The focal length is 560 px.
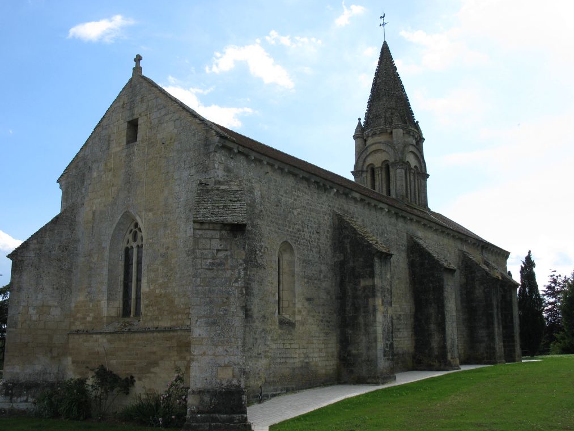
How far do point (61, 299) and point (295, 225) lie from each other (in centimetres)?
831

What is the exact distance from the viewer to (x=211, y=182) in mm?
16025

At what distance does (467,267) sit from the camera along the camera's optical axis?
30.9 metres

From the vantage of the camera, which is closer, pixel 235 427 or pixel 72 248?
pixel 235 427

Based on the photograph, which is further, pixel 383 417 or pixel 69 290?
pixel 69 290

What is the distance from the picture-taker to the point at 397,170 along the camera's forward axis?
34.2 metres

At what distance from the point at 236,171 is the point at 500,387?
10.4m

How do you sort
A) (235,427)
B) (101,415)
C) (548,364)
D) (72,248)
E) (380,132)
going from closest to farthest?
(235,427), (101,415), (72,248), (548,364), (380,132)

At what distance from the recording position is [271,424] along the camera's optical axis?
1322cm

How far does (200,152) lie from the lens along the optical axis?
16921 millimetres

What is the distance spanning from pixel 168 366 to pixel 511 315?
22593 millimetres

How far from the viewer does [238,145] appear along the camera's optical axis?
17.0 metres

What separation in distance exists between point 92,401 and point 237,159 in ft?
28.1

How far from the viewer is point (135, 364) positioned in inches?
658

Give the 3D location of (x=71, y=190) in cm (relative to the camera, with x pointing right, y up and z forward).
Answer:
(-782, 92, 2058)

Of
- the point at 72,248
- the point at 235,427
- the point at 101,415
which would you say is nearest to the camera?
the point at 235,427

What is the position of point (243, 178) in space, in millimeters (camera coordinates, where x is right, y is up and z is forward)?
(-1345, 1145, 17423)

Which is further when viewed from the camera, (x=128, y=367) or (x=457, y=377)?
(x=457, y=377)

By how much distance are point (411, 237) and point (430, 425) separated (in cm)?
1478

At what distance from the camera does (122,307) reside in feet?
60.4

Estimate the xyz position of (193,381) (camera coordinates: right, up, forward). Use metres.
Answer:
(-2.18, -3.88, 13.18)

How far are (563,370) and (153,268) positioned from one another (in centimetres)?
1553

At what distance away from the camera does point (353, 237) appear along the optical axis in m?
20.8
